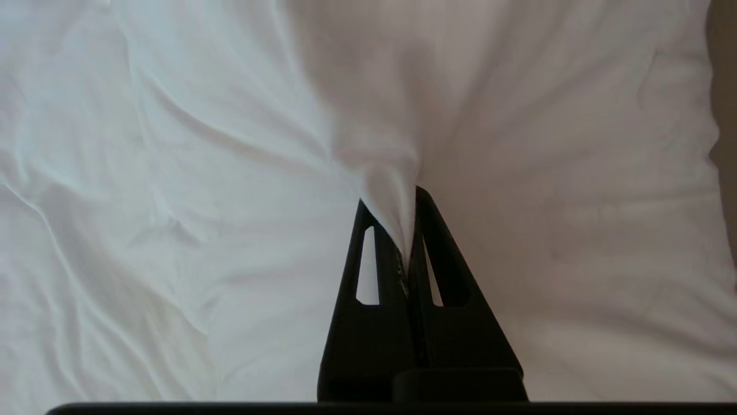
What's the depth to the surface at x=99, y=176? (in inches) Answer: 13.2
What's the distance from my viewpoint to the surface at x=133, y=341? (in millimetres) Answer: 342
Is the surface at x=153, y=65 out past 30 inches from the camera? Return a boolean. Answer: false
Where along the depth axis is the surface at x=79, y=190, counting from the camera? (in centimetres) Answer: 33.7
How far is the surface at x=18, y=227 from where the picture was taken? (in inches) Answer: 13.4
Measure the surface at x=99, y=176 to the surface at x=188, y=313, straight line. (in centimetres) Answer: 15.0
